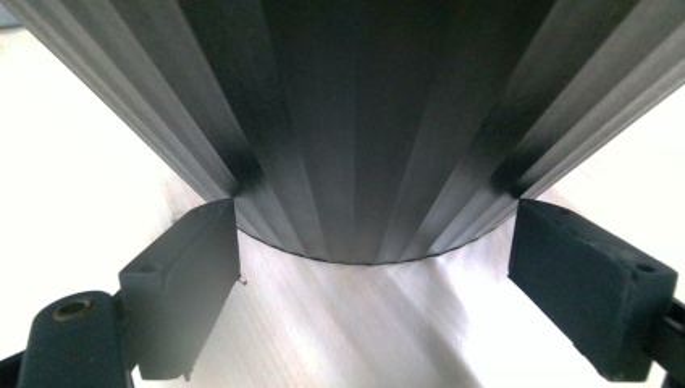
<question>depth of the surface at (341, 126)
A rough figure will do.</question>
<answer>~6 cm</answer>
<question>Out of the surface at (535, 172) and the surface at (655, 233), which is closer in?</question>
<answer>the surface at (535, 172)</answer>
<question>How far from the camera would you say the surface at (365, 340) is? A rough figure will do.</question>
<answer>~13 cm</answer>
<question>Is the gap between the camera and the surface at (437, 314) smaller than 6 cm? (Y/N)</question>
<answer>N</answer>
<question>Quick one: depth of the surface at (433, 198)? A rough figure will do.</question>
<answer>~8 cm</answer>
